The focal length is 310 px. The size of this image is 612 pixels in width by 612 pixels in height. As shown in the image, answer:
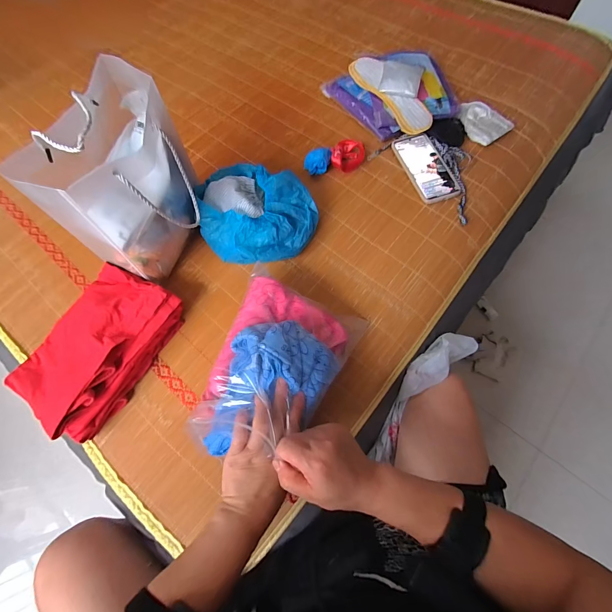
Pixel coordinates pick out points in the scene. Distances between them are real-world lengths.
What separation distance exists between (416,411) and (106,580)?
1.572 feet

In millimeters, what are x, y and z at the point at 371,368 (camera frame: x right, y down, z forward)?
(108, 102, 503)

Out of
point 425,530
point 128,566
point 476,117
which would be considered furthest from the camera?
point 476,117

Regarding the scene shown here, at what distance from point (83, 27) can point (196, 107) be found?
531mm

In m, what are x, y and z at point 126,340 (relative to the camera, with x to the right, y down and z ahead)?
(-0.268, 0.051, 0.457)

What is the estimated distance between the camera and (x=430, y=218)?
0.589 metres

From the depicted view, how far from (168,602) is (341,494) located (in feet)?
0.579

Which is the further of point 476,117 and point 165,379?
point 476,117

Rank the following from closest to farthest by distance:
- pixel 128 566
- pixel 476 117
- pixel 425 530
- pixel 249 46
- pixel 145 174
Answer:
pixel 425 530 < pixel 145 174 < pixel 128 566 < pixel 476 117 < pixel 249 46

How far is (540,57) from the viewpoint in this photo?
2.457ft

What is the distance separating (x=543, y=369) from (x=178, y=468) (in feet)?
5.695

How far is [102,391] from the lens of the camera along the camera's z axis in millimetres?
449

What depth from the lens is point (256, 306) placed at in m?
0.437

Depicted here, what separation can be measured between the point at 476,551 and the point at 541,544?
0.209 ft

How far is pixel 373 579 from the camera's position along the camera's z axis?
1.282ft

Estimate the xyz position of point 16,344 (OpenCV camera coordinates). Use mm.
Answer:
(-494, 66, 523)

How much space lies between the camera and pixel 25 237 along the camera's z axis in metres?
0.602

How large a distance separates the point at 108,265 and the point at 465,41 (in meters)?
1.028

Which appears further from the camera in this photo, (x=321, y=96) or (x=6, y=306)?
(x=321, y=96)

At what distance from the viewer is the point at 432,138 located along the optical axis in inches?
25.17

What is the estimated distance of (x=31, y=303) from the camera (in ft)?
1.803

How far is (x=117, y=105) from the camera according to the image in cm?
43.6

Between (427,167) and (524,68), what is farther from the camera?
(524,68)
